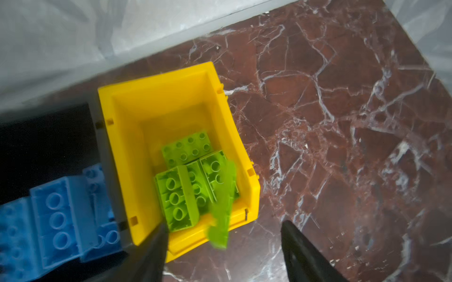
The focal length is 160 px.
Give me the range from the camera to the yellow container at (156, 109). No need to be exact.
about 8 inches
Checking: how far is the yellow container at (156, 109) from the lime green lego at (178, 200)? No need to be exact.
about 4 inches
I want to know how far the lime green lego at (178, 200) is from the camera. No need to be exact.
about 7 inches
